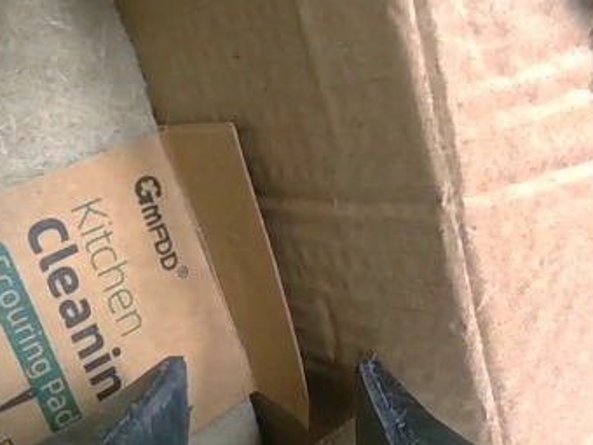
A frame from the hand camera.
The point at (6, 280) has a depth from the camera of 5.4 inches.
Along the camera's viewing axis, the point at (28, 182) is 5.5 inches out.
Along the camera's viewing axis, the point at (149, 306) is 6.1 inches out.
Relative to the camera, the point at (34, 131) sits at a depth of 5.6 inches.
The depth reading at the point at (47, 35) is 5.7 inches.
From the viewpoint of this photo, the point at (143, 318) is 6.1 inches away.
